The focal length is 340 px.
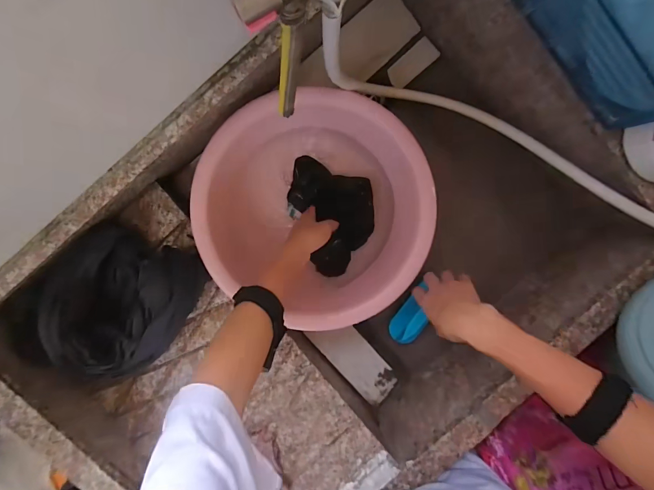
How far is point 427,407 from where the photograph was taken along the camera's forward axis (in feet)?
1.902

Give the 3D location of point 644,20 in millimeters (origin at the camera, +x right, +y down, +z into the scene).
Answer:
(308, -220, 338)

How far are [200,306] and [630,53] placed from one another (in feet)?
1.964

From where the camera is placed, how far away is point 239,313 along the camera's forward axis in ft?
1.171

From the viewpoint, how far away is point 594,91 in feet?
1.335

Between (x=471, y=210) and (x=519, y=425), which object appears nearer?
(x=519, y=425)

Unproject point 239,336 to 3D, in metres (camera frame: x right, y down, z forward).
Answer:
(-0.086, 0.089, 0.337)

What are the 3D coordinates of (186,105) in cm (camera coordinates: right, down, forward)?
(-16.3, -16.2, 38.0)

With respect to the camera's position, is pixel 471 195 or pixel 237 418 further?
pixel 471 195

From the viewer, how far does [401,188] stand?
54.8 cm

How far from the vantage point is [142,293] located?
458 millimetres

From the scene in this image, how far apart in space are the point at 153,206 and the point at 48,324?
203 mm

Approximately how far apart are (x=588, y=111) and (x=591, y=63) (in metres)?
0.066

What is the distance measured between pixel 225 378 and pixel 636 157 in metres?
0.547

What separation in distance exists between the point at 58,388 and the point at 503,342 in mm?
577

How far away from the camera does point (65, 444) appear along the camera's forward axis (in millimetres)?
430

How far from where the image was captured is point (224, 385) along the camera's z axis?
30.5cm

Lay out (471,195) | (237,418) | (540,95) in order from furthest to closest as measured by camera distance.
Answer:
1. (471,195)
2. (540,95)
3. (237,418)

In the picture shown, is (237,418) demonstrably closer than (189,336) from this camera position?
Yes

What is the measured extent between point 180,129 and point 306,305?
0.341 meters

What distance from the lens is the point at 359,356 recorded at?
25.60 inches

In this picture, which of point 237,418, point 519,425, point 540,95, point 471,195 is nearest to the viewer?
point 237,418

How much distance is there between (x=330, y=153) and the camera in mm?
585
